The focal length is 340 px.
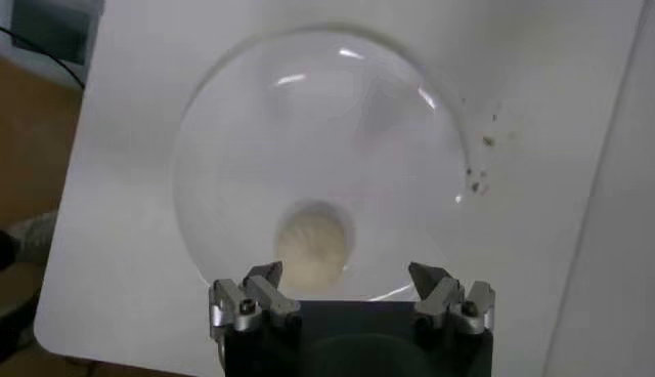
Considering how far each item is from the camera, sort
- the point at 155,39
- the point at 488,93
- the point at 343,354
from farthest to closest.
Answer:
the point at 488,93, the point at 155,39, the point at 343,354

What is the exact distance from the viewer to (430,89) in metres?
0.376

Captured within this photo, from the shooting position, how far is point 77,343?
0.363 m

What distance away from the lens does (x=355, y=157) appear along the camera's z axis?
380 mm

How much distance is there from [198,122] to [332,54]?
159 mm

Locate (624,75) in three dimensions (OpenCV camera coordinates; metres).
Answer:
(0.359, -0.140, 0.406)

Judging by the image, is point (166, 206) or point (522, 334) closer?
point (166, 206)

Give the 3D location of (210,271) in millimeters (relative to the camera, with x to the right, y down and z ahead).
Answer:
(-127, 86, 352)

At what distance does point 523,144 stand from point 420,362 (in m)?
0.362

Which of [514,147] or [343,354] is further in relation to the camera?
[514,147]

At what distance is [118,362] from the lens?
0.370 meters

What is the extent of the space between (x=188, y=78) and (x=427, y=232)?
0.317 metres

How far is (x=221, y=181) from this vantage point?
0.362m

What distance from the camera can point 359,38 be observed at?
14.57 inches

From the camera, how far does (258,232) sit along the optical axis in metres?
0.373

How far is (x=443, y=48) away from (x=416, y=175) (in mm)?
150

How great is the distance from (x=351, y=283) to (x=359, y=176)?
12.4cm

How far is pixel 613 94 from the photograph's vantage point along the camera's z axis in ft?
1.336

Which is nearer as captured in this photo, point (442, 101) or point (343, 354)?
point (343, 354)

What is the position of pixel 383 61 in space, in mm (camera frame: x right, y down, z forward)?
(57, -140, 366)

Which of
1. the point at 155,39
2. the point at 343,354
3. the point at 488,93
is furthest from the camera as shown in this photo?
the point at 488,93

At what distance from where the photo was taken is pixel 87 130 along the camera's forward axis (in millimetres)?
349

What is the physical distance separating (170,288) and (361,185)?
0.242 metres
